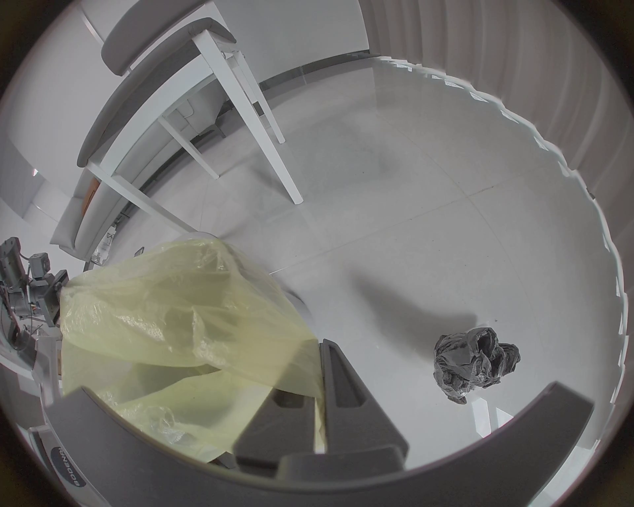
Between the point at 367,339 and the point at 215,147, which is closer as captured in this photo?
the point at 367,339

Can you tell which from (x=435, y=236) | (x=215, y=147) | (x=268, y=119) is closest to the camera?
(x=435, y=236)

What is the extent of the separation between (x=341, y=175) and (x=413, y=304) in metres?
0.380

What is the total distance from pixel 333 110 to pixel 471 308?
0.902 m

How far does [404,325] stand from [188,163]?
1.476 metres

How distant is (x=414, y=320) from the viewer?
0.279 meters

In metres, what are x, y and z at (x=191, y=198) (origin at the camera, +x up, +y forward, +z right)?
(0.276, 0.696, -0.617)

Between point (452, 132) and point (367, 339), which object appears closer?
point (367, 339)

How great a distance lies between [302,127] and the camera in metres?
0.643

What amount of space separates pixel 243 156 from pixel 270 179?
0.300 metres

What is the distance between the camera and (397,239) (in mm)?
345

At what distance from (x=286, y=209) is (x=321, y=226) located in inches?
4.95

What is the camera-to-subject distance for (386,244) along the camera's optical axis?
1.145ft

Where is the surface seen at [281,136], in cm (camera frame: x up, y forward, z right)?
(48.0, 60.1, -14.6)

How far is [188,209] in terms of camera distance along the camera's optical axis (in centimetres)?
66.1

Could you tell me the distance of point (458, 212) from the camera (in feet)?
1.065

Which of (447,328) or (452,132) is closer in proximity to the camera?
(447,328)

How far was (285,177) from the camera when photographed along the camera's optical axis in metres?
0.375

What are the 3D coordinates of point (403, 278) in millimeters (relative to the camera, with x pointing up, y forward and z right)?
(-47, 313, 169)

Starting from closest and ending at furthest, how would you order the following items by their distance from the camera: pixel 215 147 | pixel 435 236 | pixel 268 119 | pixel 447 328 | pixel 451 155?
pixel 447 328 < pixel 435 236 < pixel 451 155 < pixel 268 119 < pixel 215 147

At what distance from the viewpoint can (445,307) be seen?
269 millimetres

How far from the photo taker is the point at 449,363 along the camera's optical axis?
0.153 metres

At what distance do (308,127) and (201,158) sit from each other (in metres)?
0.477
